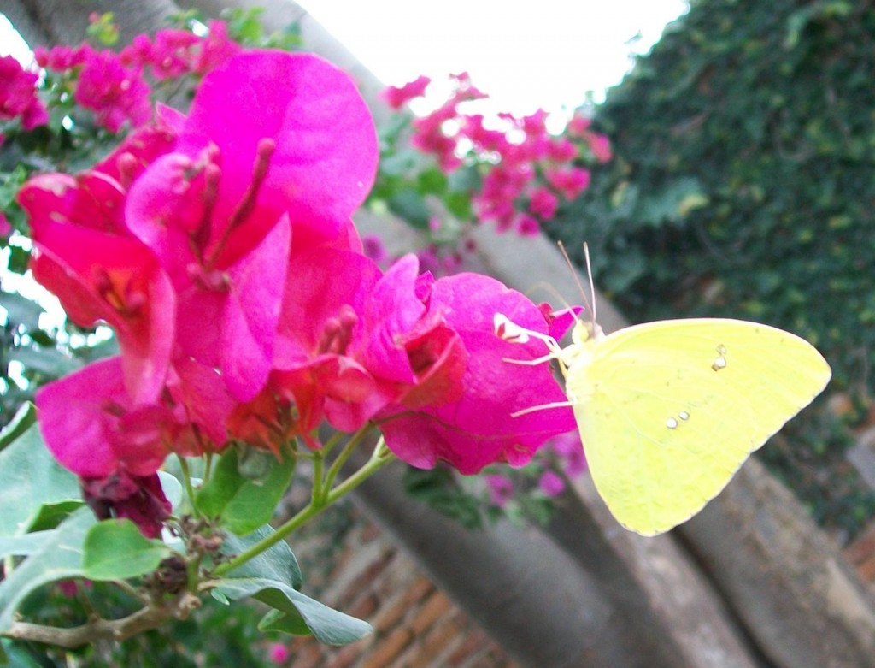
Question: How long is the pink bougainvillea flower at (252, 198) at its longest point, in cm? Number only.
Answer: 3.9

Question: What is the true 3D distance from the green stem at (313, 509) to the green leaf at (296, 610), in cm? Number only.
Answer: 1.4

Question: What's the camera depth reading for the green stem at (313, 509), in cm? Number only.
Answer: 16.5

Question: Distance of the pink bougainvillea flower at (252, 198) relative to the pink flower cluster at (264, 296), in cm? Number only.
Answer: 1.3

